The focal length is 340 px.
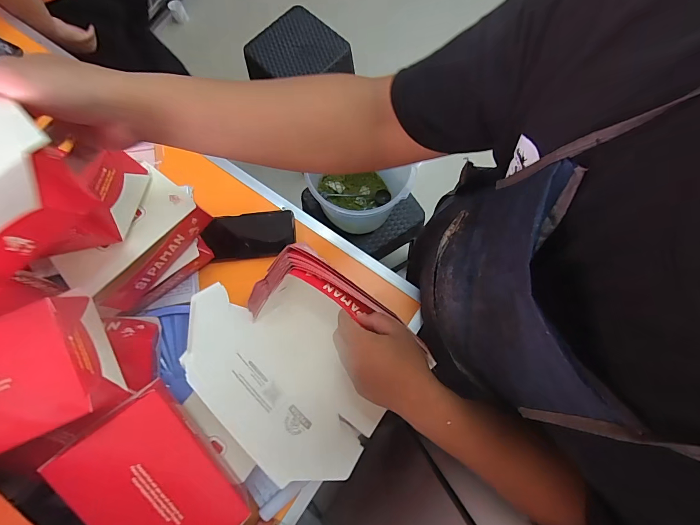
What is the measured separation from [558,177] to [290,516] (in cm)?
55.0

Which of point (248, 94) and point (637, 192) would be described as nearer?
point (637, 192)

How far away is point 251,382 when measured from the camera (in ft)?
1.462

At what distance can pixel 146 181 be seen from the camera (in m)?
0.455

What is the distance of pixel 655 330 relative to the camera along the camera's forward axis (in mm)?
184

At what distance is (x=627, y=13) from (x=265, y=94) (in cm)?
27.3

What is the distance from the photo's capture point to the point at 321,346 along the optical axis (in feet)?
1.701

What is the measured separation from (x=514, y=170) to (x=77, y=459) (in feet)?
1.559

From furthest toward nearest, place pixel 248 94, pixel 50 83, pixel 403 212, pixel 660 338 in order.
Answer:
pixel 403 212 > pixel 248 94 > pixel 50 83 > pixel 660 338

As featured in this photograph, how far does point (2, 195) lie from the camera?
229 millimetres

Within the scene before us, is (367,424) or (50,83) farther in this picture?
(367,424)

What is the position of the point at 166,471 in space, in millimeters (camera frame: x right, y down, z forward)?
(-190, 216, 353)

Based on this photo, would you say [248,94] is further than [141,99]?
Yes

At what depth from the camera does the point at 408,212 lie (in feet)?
3.202

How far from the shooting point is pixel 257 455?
400mm

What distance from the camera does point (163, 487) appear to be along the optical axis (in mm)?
348

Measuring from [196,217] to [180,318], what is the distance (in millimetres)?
166

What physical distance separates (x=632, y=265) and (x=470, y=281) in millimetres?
178

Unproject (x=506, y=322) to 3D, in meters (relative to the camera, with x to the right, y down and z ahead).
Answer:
(0.133, 0.051, 0.291)

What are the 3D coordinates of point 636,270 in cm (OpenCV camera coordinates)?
(16.1, 0.5, 19.2)

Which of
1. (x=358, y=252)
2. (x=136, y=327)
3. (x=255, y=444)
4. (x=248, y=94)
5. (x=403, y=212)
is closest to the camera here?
(x=248, y=94)

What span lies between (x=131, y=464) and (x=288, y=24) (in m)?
1.286

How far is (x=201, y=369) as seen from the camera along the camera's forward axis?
1.370 feet
